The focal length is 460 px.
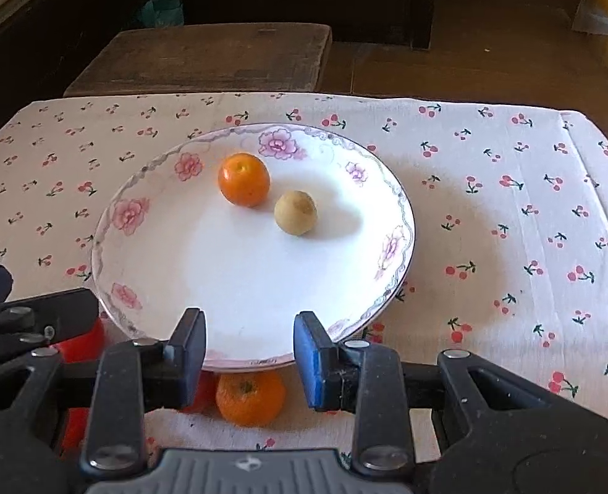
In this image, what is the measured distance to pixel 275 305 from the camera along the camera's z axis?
252 mm

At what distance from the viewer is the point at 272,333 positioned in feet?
0.783

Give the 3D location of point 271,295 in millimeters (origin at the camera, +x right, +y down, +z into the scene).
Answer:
(-18, 27, 257)

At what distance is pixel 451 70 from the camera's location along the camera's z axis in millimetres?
869

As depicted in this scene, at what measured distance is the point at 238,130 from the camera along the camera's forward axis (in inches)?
12.40

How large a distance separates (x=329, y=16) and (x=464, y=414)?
3.143 feet

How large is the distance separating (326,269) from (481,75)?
30.97 inches

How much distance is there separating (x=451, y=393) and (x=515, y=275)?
8.06 inches

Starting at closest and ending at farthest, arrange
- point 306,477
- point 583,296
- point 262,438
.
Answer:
point 306,477, point 262,438, point 583,296

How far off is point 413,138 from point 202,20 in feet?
2.484

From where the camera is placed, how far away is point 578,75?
0.867 metres

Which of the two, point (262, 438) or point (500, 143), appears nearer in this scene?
point (262, 438)

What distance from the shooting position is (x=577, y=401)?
0.205 meters

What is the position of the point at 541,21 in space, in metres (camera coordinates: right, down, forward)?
(0.664, -0.585, 1.018)

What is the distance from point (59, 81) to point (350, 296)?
54.2 cm

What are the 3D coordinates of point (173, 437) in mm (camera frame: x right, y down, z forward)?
(-63, 97, 211)

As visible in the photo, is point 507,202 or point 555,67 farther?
point 555,67

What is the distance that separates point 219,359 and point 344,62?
2.686ft

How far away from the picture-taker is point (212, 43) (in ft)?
1.547

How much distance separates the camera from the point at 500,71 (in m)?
0.871

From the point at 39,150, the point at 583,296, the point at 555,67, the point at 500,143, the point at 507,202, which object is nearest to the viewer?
the point at 583,296

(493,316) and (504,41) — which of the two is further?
(504,41)

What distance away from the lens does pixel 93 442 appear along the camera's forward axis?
2.30 inches
